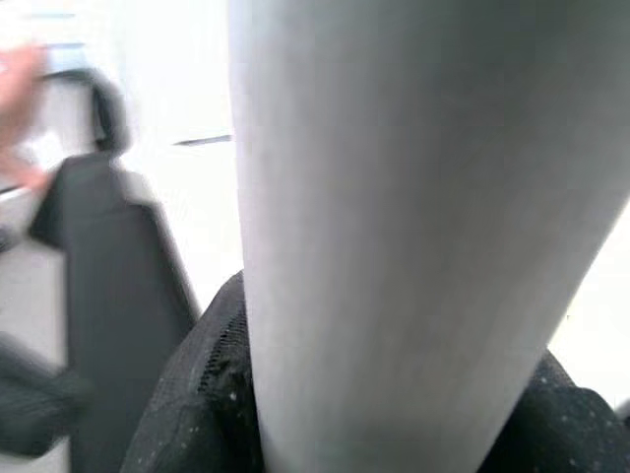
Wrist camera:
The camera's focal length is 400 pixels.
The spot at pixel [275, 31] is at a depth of 1.6 in.
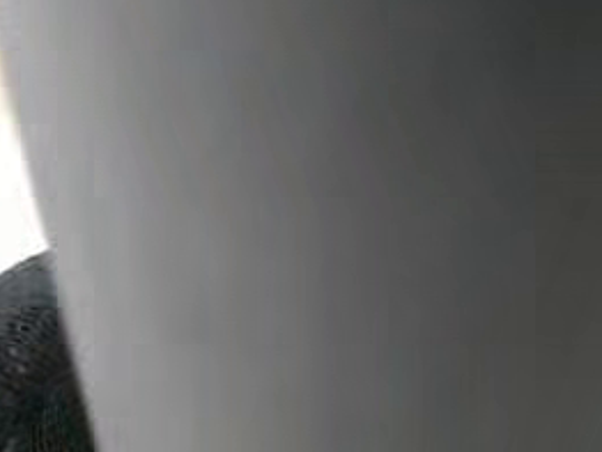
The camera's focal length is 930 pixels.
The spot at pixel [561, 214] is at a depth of 1.8 in.
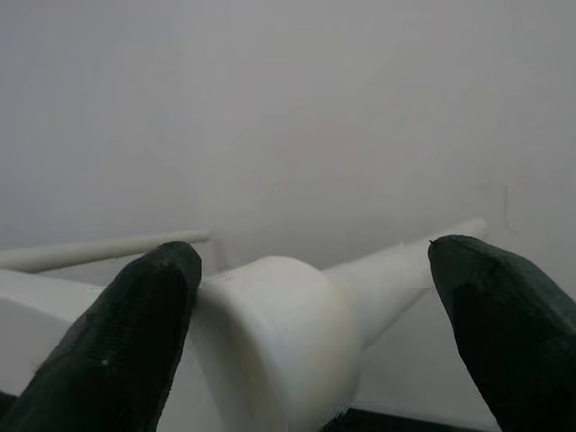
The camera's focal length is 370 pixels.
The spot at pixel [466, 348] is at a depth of 3.2 in.
